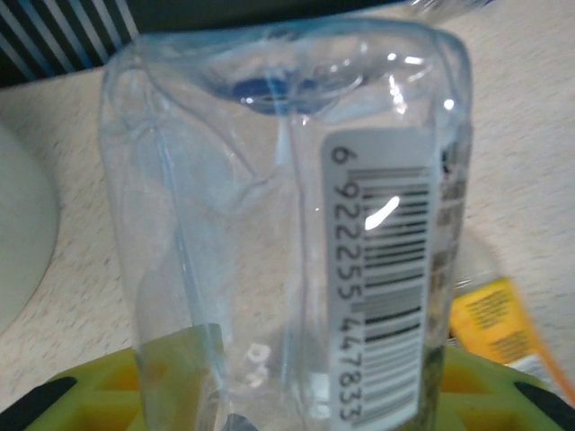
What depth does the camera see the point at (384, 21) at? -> 383 millimetres
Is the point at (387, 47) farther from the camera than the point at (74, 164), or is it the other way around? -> The point at (387, 47)
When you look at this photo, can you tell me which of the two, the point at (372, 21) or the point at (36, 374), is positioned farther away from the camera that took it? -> The point at (372, 21)
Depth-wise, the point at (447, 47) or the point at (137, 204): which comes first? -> The point at (137, 204)
